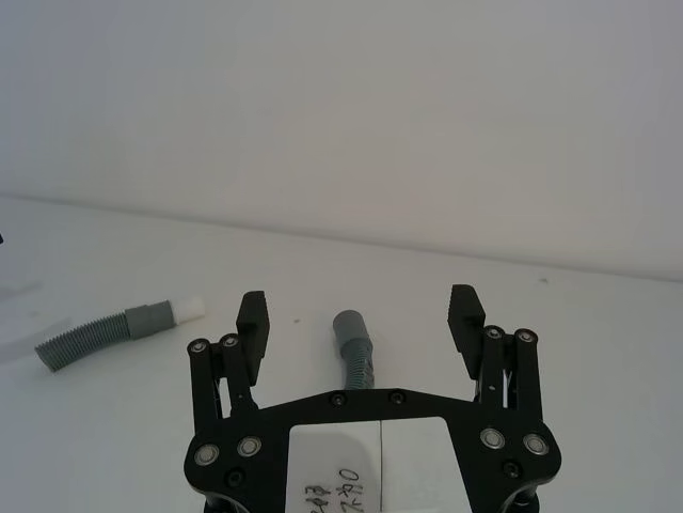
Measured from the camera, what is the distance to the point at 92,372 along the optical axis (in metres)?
0.320

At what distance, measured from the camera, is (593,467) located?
10.79 inches

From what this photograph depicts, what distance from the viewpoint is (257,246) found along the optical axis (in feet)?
1.542

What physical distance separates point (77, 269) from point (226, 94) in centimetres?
23.5

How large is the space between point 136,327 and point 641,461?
0.387 metres

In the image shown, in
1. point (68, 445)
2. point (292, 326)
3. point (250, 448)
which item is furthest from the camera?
point (292, 326)

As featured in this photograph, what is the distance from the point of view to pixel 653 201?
0.402 meters

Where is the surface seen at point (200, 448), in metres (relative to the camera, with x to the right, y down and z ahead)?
(-0.038, 0.050, 0.109)

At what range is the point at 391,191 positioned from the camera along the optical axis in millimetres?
449

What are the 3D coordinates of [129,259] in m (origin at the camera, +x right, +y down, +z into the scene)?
(-0.227, 0.003, 0.444)

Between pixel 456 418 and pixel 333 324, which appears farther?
pixel 333 324

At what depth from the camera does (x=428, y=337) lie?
0.366 metres

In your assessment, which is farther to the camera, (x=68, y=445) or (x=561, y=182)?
(x=561, y=182)

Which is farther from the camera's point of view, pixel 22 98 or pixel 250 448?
pixel 22 98

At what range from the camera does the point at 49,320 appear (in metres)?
0.364

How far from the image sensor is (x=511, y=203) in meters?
0.431

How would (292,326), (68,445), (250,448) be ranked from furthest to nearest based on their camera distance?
(292,326)
(68,445)
(250,448)

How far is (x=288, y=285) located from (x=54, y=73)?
1.123ft

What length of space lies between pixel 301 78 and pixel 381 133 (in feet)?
0.303

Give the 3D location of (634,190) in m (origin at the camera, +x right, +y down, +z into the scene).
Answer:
(0.280, -0.063, 0.400)

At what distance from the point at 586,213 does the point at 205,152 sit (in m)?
0.409

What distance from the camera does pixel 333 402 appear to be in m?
0.121

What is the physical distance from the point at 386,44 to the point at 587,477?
1.194ft
